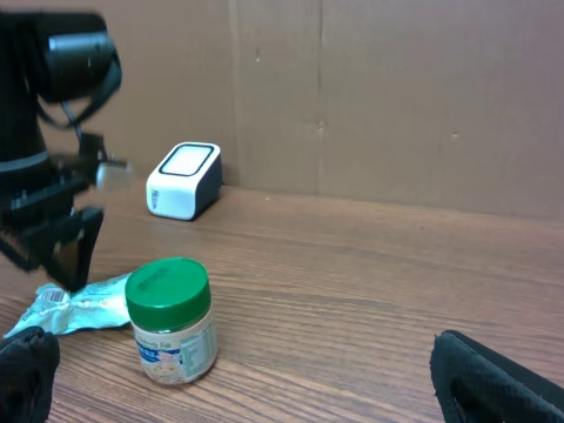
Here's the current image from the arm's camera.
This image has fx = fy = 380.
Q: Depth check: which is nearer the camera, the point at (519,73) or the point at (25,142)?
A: The point at (25,142).
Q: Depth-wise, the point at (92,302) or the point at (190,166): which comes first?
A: The point at (92,302).
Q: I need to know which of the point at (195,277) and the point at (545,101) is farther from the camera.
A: The point at (545,101).
